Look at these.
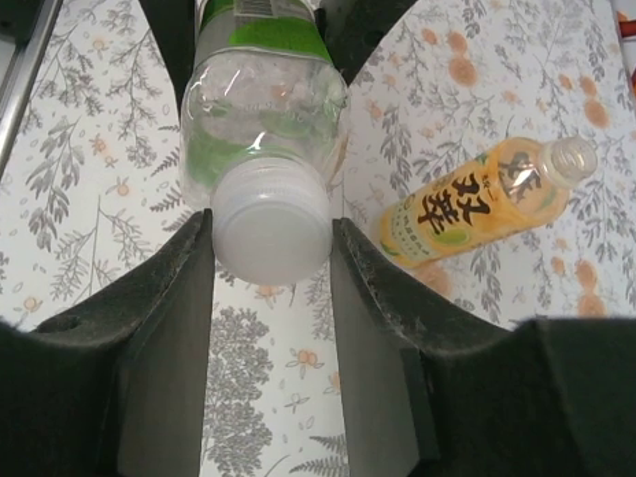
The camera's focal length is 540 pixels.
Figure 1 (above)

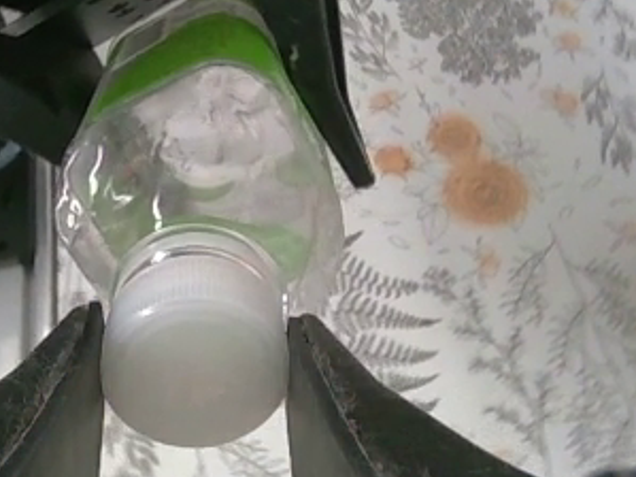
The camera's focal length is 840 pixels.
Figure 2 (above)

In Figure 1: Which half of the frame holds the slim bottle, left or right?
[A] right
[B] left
A
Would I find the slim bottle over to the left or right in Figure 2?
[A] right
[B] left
B
